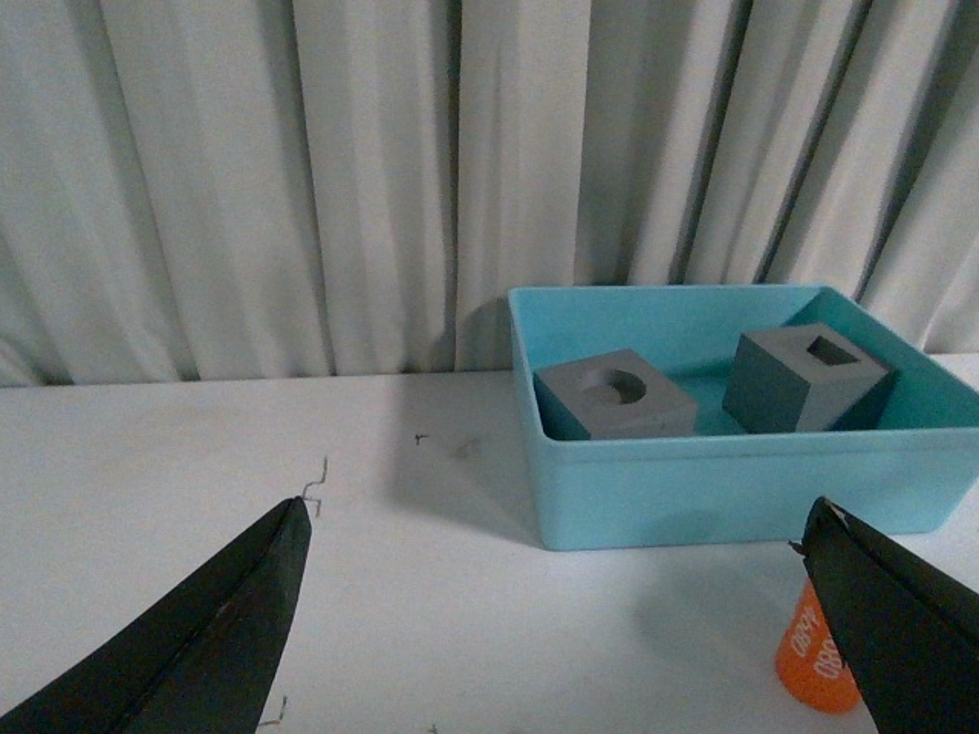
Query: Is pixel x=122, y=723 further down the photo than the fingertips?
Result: yes
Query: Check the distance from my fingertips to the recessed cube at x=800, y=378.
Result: 44.7 centimetres
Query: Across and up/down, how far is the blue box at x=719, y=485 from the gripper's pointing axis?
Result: right 14.3 centimetres and down 19.3 centimetres
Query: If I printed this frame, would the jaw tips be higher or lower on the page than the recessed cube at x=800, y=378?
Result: lower
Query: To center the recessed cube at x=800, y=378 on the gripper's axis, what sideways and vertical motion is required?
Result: right 23.8 centimetres and down 17.2 centimetres
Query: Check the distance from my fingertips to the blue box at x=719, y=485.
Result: 33.4 centimetres
